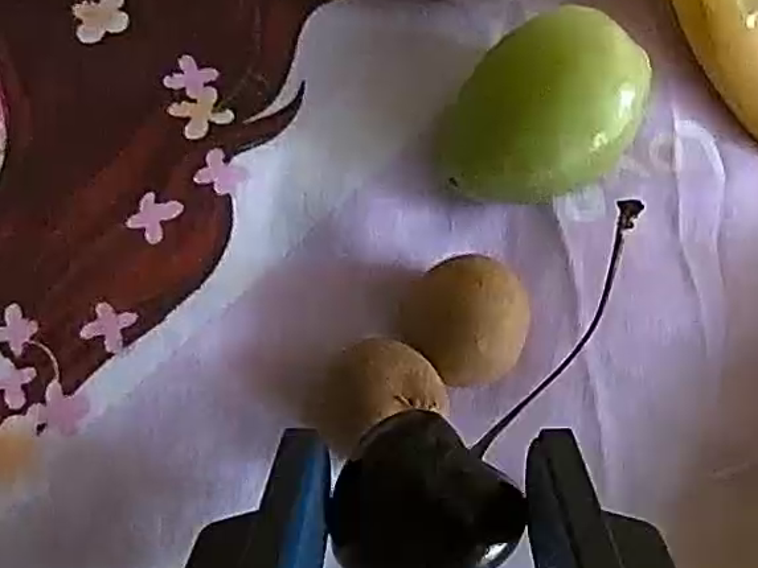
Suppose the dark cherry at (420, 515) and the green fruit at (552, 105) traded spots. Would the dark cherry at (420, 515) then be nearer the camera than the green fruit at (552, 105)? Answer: no
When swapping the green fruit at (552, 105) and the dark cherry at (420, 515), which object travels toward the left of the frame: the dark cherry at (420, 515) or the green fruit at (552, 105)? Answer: the green fruit
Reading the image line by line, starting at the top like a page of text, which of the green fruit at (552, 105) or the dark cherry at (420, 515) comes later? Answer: the dark cherry
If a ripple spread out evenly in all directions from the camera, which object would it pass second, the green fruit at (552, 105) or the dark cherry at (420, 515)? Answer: the green fruit
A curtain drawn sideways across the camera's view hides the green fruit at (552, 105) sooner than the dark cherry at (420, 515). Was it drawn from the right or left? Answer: right
